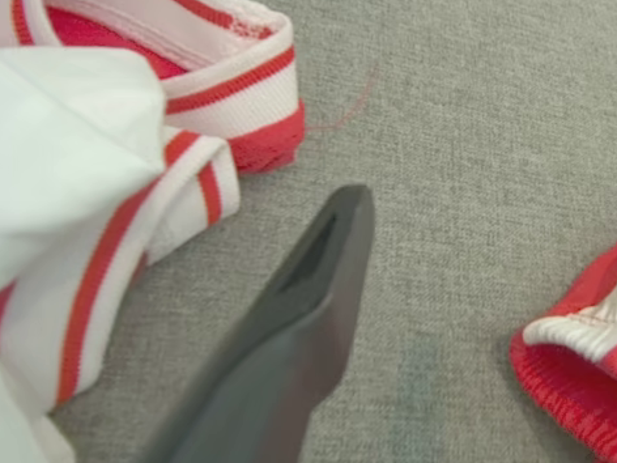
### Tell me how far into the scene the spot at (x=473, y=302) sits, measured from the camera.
Close to 6.2 in.

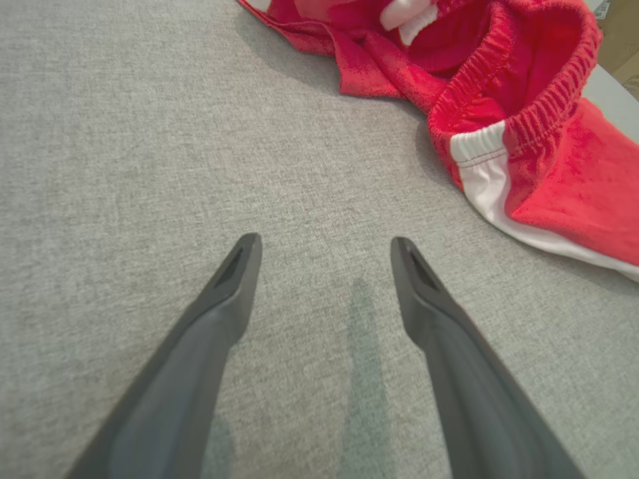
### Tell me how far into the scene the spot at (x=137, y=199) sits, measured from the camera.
Close to 4.2 in.

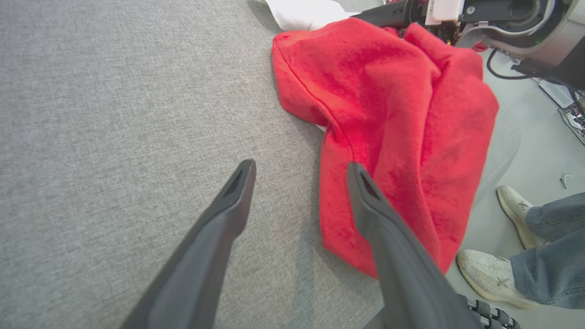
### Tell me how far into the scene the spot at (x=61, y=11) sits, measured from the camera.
Close to 5.3 in.

